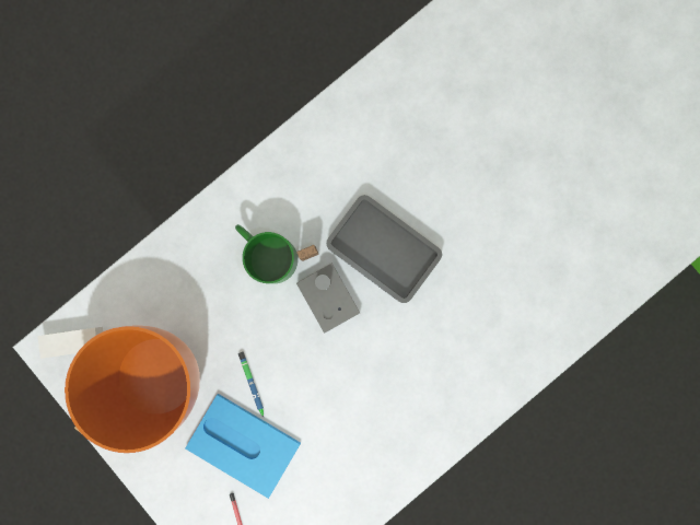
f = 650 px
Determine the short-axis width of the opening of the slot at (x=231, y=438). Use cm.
3
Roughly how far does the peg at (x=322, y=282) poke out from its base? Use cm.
3
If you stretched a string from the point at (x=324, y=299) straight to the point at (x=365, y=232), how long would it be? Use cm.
13
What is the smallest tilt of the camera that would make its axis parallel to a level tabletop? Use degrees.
88
